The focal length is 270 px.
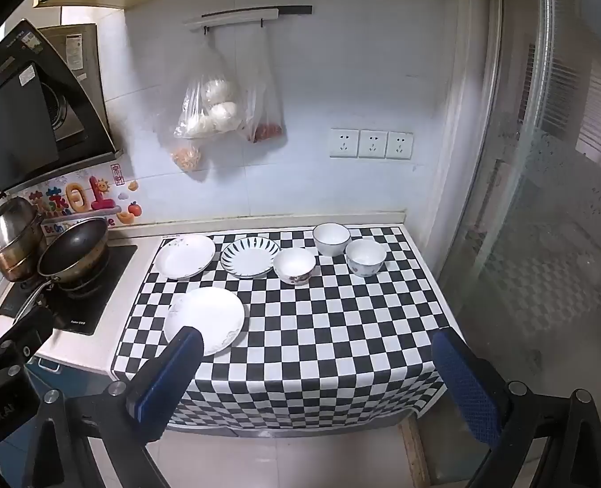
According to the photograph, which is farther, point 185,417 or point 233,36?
point 185,417

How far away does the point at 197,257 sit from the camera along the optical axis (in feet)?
2.821

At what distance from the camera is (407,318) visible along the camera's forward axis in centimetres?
65.3

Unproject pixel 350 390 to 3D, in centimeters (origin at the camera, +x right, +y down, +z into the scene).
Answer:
(10.9, 33.1, 55.2)

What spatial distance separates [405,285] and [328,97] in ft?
1.939

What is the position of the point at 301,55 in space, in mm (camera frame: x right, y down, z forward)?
(-6, -524, 634)

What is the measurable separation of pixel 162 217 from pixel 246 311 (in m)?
0.538

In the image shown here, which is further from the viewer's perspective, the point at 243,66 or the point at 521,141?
the point at 243,66

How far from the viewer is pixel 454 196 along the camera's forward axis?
0.736 m

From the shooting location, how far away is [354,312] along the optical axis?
678 mm

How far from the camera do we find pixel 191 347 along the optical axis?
0.102 m

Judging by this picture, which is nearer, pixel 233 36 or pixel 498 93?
pixel 498 93

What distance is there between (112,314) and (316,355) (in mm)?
610

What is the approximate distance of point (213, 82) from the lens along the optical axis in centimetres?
59.2

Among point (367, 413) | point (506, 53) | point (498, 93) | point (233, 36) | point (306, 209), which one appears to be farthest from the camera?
point (306, 209)

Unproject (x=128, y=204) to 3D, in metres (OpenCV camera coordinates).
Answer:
(-0.660, -0.153, 0.895)

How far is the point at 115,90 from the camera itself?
24.83 inches

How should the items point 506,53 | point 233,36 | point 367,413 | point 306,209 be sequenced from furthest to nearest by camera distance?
point 306,209, point 367,413, point 233,36, point 506,53

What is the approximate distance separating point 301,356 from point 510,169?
0.677m

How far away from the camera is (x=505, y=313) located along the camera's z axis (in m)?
0.557

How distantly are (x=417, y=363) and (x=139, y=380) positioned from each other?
619 mm

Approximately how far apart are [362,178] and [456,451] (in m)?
1.018

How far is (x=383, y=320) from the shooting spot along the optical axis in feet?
2.142
